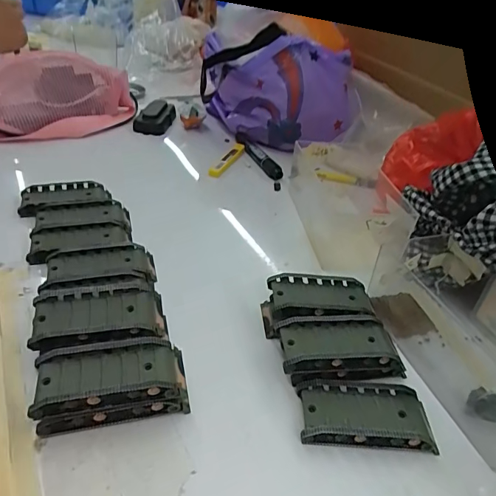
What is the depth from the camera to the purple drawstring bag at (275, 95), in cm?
66.1
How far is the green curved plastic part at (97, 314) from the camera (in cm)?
34.3
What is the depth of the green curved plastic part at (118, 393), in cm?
30.1
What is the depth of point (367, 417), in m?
0.302
